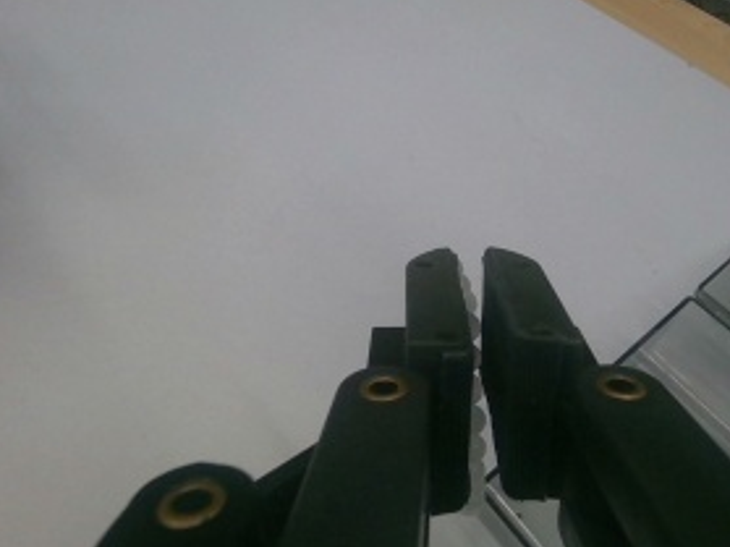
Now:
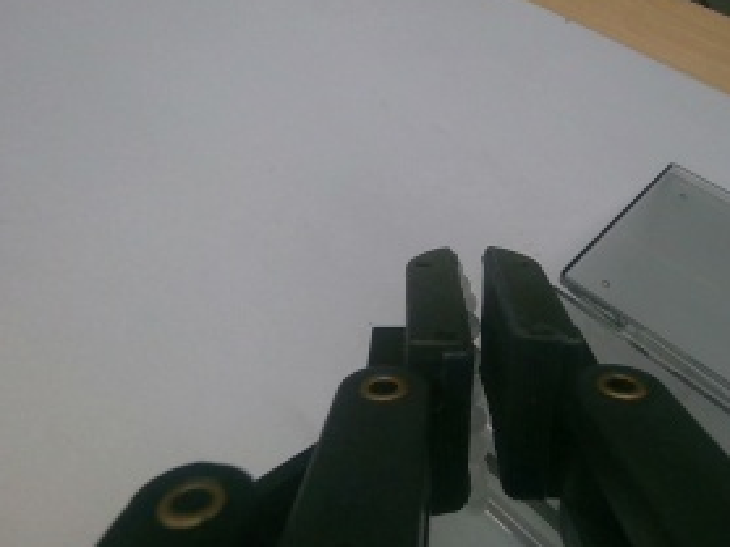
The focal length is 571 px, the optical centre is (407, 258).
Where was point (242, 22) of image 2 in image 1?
[385, 22]
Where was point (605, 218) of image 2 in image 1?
[720, 250]
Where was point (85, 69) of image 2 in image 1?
[240, 43]
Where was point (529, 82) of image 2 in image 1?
[653, 117]
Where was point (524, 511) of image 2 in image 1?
hidden
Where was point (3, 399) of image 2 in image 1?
[165, 324]
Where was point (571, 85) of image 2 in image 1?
[692, 125]
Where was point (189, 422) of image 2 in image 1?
[334, 371]
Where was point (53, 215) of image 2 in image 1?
[210, 169]
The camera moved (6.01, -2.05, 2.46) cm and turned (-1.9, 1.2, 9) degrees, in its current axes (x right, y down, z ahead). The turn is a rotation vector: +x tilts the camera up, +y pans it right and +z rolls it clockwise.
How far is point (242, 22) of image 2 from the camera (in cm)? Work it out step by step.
Match in image 1: (385, 22)
Lens distortion: small
With the camera's turn undone = (385, 22) rotated by (1.9, -1.2, -9) degrees = (334, 7)
Disparity in x = 334 - 242 = 92 px
Pixels from centre = 334 - 407 = -73 px
Depth = (focal length × move right - pixels from centre × move ahead) / disparity = (571 × 6.01 - (-73) × 2.46) / 92 = (3431.71 - (-179.58)) / 92 = 3611.29 / 92 = 39.3 cm
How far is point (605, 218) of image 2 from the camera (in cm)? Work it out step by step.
Match in image 1: (720, 250)
Lens distortion: small
With the camera's turn undone = (720, 250) rotated by (1.9, -1.2, -9) degrees = (699, 184)
Disparity in x = 699 - 605 = 94 px
Pixels from centre = 699 - 407 = 292 px
Depth = (focal length × move right - pixels from centre × move ahead) / disparity = (571 × 6.01 - 292 × 2.46) / 94 = (3431.71 - 718.32) / 94 = 2713.39 / 94 = 28.9 cm
